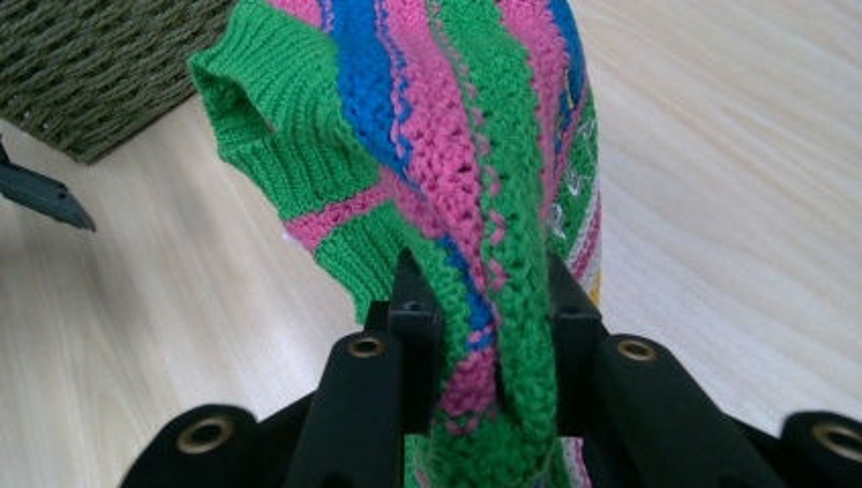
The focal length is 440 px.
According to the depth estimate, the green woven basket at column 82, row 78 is 272 millimeters from the camera.
